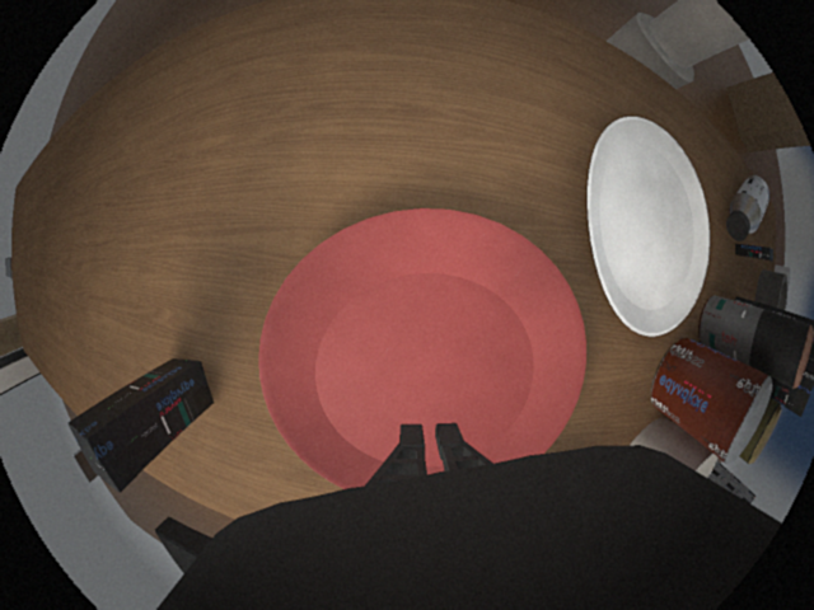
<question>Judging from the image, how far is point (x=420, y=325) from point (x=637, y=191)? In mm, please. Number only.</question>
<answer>186</answer>
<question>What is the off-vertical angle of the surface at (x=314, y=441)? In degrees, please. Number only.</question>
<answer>68</answer>
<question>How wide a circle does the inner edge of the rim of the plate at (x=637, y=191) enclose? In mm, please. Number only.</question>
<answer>163</answer>
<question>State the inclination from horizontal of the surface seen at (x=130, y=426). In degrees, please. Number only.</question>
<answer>90</answer>
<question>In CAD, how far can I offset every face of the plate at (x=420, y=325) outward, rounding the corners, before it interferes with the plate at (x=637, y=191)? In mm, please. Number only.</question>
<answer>25</answer>
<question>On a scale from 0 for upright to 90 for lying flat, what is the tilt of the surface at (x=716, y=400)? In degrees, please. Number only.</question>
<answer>0</answer>
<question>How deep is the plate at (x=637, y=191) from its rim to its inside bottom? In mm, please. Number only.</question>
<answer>10</answer>
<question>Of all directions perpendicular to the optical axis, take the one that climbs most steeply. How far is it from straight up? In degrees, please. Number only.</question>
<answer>78</answer>
